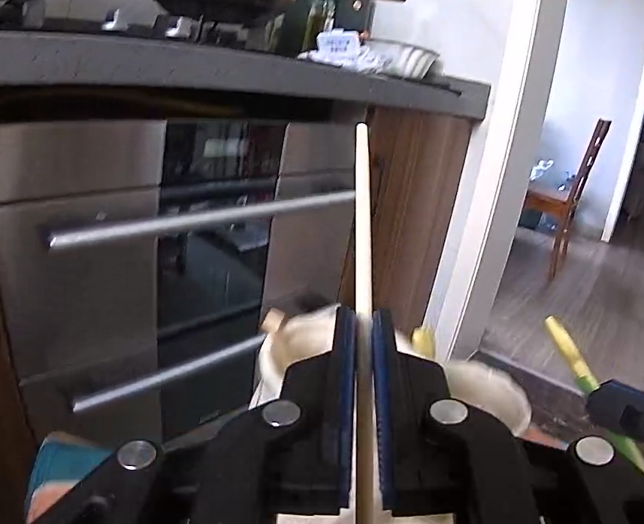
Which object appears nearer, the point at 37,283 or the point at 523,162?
the point at 37,283

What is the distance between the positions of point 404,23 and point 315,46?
0.943 ft

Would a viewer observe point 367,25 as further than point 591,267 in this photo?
No

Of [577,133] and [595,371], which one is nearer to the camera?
[595,371]

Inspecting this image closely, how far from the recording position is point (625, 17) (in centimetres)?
259.2

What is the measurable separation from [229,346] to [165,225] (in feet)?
0.786

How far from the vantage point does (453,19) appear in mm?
1037

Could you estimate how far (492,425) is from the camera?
7.6 centimetres

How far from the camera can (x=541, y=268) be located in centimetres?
237.4

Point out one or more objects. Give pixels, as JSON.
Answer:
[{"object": "slim pale wooden chopstick", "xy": [364, 216]}]

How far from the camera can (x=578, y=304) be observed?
1998 millimetres

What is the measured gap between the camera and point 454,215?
1167mm

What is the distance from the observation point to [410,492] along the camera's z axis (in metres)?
0.069

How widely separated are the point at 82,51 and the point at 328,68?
348 millimetres

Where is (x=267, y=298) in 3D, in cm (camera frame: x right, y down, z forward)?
(-8.8, 5.8, 73.5)

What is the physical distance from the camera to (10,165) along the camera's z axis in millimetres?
362

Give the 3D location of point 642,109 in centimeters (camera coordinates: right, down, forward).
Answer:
(240.5, -109.9, 273.7)

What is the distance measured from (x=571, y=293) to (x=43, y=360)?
2274 millimetres
